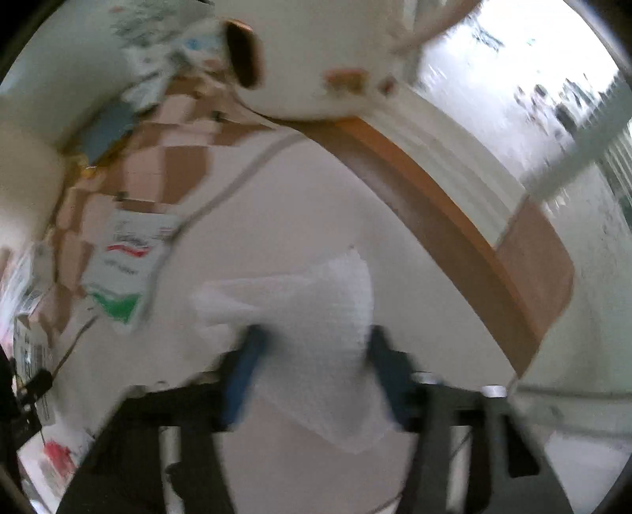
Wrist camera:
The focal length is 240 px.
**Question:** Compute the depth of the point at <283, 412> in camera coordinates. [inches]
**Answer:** 4.4 in

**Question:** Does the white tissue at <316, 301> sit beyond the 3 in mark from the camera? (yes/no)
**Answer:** yes

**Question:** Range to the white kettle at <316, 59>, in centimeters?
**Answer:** 10.7 cm

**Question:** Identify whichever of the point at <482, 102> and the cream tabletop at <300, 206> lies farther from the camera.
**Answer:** the point at <482, 102>

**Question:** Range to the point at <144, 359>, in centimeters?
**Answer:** 12.1 cm

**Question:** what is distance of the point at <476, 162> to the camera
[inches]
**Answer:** 6.0 in

